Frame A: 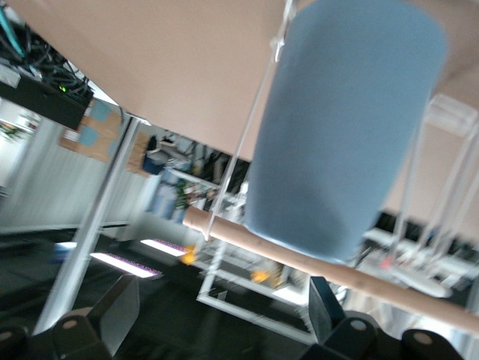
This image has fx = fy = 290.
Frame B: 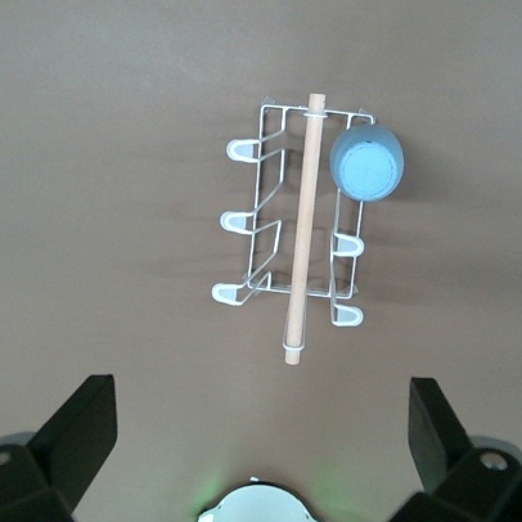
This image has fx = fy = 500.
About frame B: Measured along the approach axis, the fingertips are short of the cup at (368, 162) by twenty-nine centimetres.
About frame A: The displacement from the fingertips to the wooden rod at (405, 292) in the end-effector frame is twelve centimetres right, one centimetre down and two centimetres forward.
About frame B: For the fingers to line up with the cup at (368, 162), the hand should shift eight centimetres right.
